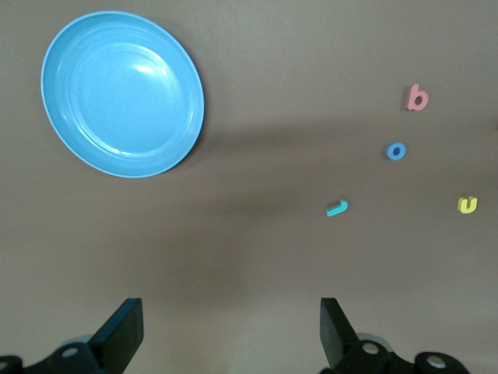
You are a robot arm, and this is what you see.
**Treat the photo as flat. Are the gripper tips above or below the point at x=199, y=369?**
The gripper tips appear above the point at x=199, y=369 in the photo.

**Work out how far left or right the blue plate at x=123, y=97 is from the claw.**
My estimate is 15.5 cm to the left.

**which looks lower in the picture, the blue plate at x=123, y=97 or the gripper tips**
The gripper tips are lower in the picture.

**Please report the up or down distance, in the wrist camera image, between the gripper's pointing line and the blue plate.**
It's 16.1 cm up.

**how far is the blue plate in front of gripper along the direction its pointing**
Around 23.6 cm forward.

